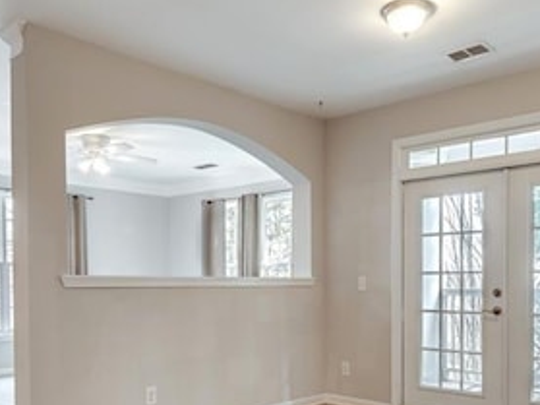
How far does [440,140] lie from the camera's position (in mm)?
4755

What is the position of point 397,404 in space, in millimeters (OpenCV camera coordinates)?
(1106, 1738, 4752)

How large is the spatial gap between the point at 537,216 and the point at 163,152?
4.31m

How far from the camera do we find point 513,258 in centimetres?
422

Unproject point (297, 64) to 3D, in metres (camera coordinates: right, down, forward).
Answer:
(0.20, -0.97, 4.27)

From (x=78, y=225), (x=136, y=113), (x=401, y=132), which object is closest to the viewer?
(x=136, y=113)

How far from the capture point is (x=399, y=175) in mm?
4980

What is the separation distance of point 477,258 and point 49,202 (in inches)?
123

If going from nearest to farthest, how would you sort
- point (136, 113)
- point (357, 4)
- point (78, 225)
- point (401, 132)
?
point (357, 4), point (136, 113), point (401, 132), point (78, 225)

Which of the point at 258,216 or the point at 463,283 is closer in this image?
the point at 463,283

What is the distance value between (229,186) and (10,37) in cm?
502

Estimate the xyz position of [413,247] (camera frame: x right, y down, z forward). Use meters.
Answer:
(1.23, 0.39, 4.85)

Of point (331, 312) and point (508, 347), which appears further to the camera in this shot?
point (331, 312)

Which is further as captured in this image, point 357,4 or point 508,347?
point 508,347

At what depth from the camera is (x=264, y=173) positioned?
8004 mm

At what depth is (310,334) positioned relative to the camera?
206 inches

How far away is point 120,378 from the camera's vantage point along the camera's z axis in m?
3.84

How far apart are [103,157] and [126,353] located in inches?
108

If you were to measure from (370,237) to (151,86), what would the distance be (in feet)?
7.36

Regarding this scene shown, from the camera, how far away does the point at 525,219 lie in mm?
4195

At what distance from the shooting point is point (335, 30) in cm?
368

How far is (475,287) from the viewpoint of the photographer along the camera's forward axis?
4.44 meters

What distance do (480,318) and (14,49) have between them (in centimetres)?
374
